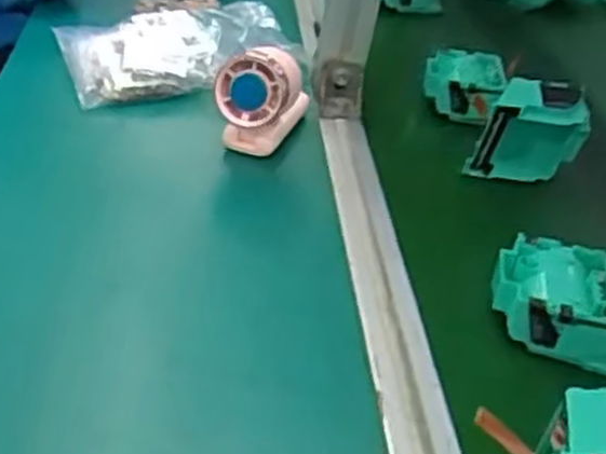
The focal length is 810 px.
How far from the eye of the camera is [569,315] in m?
0.522

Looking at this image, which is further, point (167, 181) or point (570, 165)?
point (570, 165)

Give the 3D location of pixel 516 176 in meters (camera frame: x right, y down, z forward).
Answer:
(0.163, -0.041, 0.722)

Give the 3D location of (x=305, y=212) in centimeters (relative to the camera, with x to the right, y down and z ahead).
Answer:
(-0.3, -1.1, 63.0)

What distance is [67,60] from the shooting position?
2.465 feet

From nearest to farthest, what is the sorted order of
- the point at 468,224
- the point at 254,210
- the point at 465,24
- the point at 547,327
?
the point at 547,327, the point at 254,210, the point at 468,224, the point at 465,24

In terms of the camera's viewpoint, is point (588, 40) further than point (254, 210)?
Yes

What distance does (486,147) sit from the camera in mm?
704

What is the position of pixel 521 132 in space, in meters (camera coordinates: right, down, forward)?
(0.159, -0.073, 0.692)

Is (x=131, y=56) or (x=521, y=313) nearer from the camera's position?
(x=521, y=313)

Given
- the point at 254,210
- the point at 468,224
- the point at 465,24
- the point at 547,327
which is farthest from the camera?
the point at 465,24

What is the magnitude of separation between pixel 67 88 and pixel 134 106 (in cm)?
6.3

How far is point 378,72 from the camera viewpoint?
107.4 cm

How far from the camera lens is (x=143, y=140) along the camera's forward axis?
686 millimetres

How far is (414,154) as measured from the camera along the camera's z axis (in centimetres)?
75.0

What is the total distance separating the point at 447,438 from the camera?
0.464m

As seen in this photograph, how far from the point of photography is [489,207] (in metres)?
0.716

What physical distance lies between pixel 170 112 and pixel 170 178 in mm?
112

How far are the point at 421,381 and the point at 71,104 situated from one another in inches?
15.37

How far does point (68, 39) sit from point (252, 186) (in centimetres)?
26.5

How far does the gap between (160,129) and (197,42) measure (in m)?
0.118

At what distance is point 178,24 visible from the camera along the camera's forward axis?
0.810 m

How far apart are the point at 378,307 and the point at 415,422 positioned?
93mm
